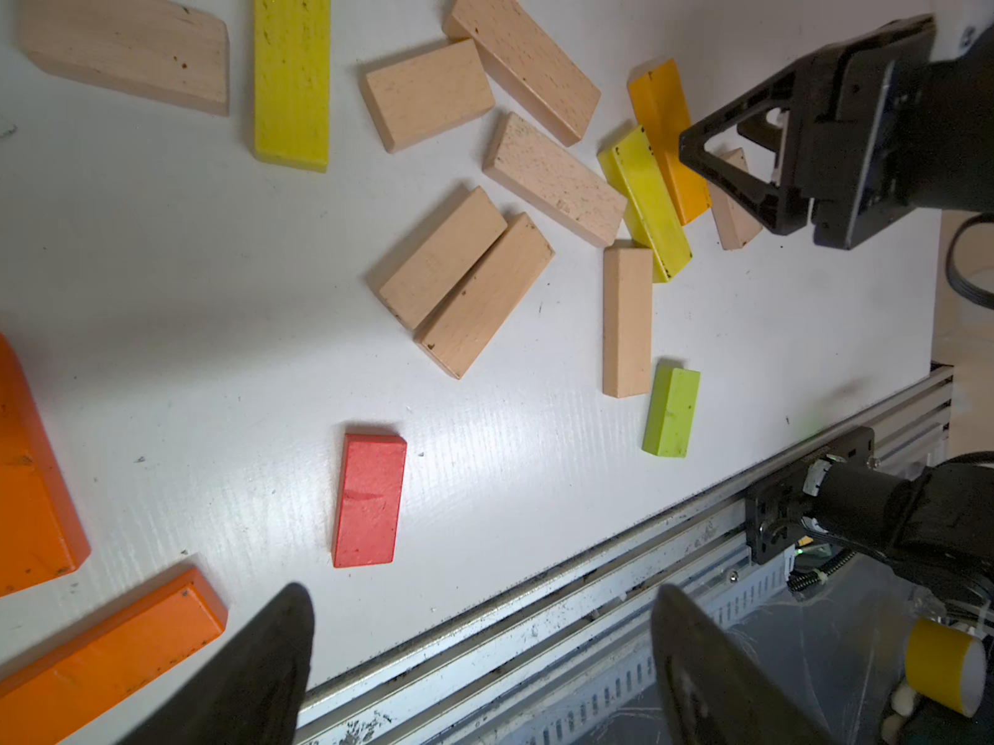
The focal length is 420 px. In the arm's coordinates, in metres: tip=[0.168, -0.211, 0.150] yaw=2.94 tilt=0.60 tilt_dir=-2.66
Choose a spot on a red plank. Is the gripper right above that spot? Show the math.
Red plank: pixel (375, 456)
Where the gripper would land: (365, 459)
Gap right in the image ≈ 0.005 m
Gap up in the image ≈ 0.001 m
Image right, in the arm's axes = (cos(yaw), sin(yaw)) = (cos(2.94), sin(2.94)) = (-0.980, 0.200)
Image up, in the arm's axes = (-sin(yaw), cos(yaw)) = (-0.200, -0.980)
Move = gap right × image right + gap up × image up = 0.005 × (-0.980, 0.200) + 0.001 × (-0.200, -0.980) = (-0.005, 0.000) m
Goal = tip + move = (0.168, -0.211) + (-0.005, 0.000) = (0.163, -0.211) m
Distance to move = √((-0.005)² + 0.000²) = 0.005 m
Lined up (within 0.02 m)? 0.005 < 0.02, so yes
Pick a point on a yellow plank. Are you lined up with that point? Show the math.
Yellow plank: pixel (292, 24)
Where the gripper would land: (365, 459)
Gap right in the image ≈ -0.024 m
Gap up in the image ≈ 0.174 m
Image right, in the arm's axes = (cos(yaw), sin(yaw)) = (cos(2.94), sin(2.94)) = (-0.980, 0.200)
Image up, in the arm's axes = (-sin(yaw), cos(yaw)) = (-0.200, -0.980)
Move = gap right × image right + gap up × image up = -0.024 × (-0.980, 0.200) + 0.174 × (-0.200, -0.980) = (-0.011, -0.175) m
Goal = tip + move = (0.168, -0.211) + (-0.011, -0.175) = (0.157, -0.386) m
Distance to move = √((-0.011)² + (-0.175)²) = 0.175 m
Lined up (within 0.02 m)? 0.175 ≥ 0.02, so no
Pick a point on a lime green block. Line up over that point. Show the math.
Lime green block: pixel (678, 383)
Where the gripper would land: (365, 459)
Gap right in the image ≈ 0.212 m
Gap up in the image ≈ 0.021 m
Image right, in the arm's axes = (cos(yaw), sin(yaw)) = (cos(2.94), sin(2.94)) = (-0.980, 0.200)
Image up, in the arm's axes = (-sin(yaw), cos(yaw)) = (-0.200, -0.980)
Move = gap right × image right + gap up × image up = 0.212 × (-0.980, 0.200) + 0.021 × (-0.200, -0.980) = (-0.212, 0.022) m
Goal = tip + move = (0.168, -0.211) + (-0.212, 0.022) = (-0.044, -0.189) m
Distance to move = √((-0.212)² + 0.022²) = 0.213 m
Lined up to begin with (within 0.02 m)? 0.213 ≥ 0.02, so no
